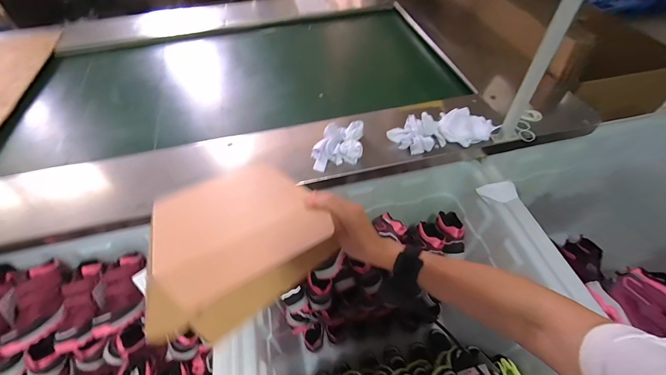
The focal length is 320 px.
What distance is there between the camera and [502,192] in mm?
848

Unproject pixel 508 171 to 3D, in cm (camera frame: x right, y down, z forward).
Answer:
(78.6, -6.9, 141.4)

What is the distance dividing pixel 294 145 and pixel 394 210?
0.402 m

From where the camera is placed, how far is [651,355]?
0.247 meters

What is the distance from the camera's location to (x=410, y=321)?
1200 mm

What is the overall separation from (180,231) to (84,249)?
0.538 meters

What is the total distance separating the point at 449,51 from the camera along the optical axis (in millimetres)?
1531

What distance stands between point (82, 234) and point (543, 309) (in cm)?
105.3

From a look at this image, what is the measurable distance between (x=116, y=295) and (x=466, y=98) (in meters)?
1.164

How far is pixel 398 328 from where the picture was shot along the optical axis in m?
1.204

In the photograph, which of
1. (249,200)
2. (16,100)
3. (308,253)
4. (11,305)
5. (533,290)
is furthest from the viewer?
(16,100)

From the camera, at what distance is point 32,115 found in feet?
3.673

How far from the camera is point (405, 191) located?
40.39 inches

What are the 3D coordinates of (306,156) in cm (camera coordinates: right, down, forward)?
(-8.4, -9.9, 100.0)

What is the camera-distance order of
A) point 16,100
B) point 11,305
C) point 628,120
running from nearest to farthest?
point 11,305 → point 628,120 → point 16,100

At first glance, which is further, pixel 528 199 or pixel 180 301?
pixel 528 199

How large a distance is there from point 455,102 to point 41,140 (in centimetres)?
142.1

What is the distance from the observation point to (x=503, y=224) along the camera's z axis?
0.821 metres

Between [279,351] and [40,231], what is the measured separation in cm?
71.4

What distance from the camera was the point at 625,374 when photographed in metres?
0.252

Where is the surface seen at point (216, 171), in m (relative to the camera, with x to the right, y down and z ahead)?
(-0.355, -0.047, 0.965)

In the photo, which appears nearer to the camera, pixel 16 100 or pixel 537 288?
pixel 537 288

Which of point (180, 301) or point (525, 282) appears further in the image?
point (180, 301)
